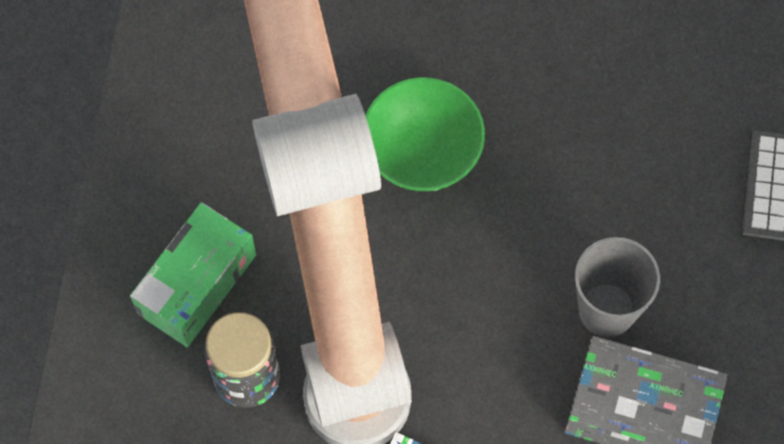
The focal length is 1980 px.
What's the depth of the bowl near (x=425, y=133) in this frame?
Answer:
7.5 feet
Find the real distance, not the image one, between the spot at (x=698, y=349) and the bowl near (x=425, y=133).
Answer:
1.3 feet
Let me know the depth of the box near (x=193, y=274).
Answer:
7.0 feet
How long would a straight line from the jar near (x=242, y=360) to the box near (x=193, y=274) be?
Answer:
0.5 feet
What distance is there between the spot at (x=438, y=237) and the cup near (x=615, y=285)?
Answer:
0.7 feet
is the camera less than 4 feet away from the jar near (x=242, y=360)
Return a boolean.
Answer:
false
